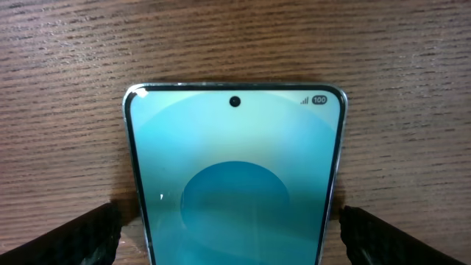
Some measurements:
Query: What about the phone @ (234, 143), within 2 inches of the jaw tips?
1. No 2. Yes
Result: 2
